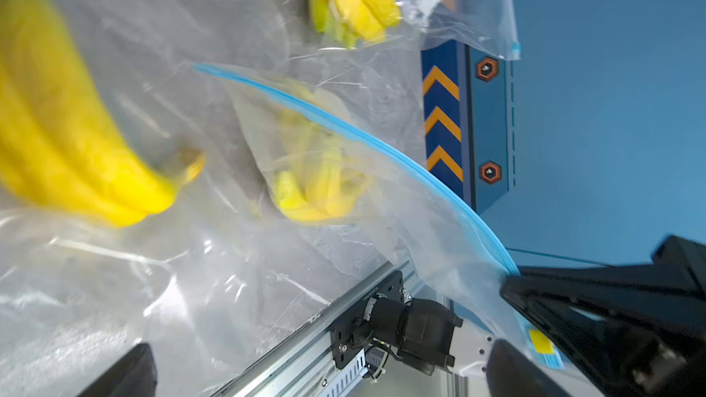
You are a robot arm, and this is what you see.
I need to center on the banana @ (49, 74). Shift left or right?
A: left
B: right
A: left
How far back from the lens is the banana @ (49, 74)?
A: 186 millimetres
B: 290 millimetres
C: 120 millimetres
A: 186 millimetres
